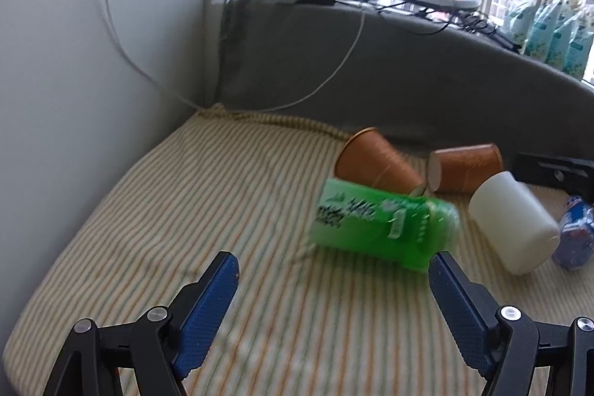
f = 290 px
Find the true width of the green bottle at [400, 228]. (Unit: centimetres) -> 5.3
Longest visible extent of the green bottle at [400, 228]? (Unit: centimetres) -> 10.8
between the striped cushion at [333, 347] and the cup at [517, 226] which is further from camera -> cup
